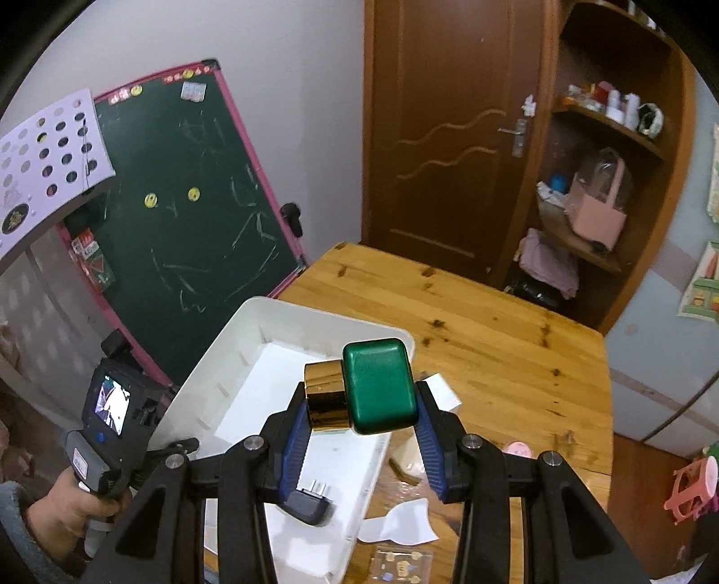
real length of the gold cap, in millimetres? 29
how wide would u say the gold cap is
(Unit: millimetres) 16
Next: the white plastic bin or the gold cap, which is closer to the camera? gold cap
